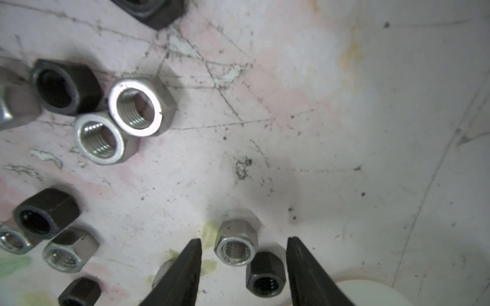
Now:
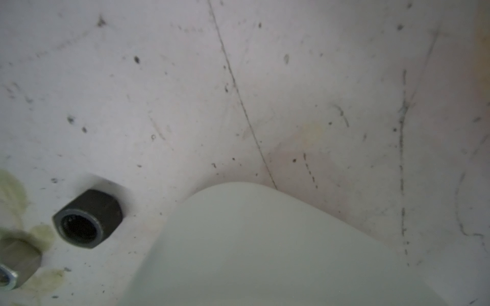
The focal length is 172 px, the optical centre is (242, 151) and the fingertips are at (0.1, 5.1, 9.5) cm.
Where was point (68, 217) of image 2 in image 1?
[261, 279]
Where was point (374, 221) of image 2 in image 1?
out of view
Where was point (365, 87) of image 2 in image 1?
out of view
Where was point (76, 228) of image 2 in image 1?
[262, 285]
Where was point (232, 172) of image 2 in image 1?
[372, 270]
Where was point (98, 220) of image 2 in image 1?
[281, 279]
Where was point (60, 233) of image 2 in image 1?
[250, 287]
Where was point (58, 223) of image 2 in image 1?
[252, 282]
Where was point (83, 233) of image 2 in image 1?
[265, 288]
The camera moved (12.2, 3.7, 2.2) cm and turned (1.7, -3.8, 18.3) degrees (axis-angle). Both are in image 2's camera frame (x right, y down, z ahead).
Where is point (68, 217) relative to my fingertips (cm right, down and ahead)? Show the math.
Same point in image 1: (261, 279)
Lens distortion: small
Without the rotation = (261, 279) rotated by (-1.7, 3.8, -18.3) degrees = (315, 274)
Shift in x = 315 - 68 = 247 px
Pixels from centre = 315 - 242 = 73 px
Depth = (focal length · move right - pixels from centre · move ahead) / shift = (172 · 12.2 - 73 · 2.2) / 247 = (2098.4 - 160.6) / 247 = 1937.8 / 247 = 7.8 cm
Right of the camera = (x - centre x) · depth / focal length = (68 - 242) · 7.8 / 172 = -7.9 cm
Down from the camera = (y - centre y) · depth / focal length = (217 - 151) · 7.8 / 172 = 3.0 cm
From the fingertips = (right, down, depth) - fingertips = (-7.9, 3.0, 7.8) - (0.1, 5.1, 9.5) = (-8.0, -2.1, -1.7) cm
Between the fingers? no
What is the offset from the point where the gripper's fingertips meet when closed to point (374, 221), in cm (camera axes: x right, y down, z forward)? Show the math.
Same point in image 1: out of view, so can't triangulate
Depth ≈ 10.0 cm
Right of the camera ≈ 7.7 cm
Down from the camera ≈ 3.8 cm
From the fingertips = (right, down, depth) - fingertips = (7.7, 3.8, 10.0) - (0.1, 5.1, 9.5) = (7.6, -1.3, 0.5) cm
Between the fingers? no
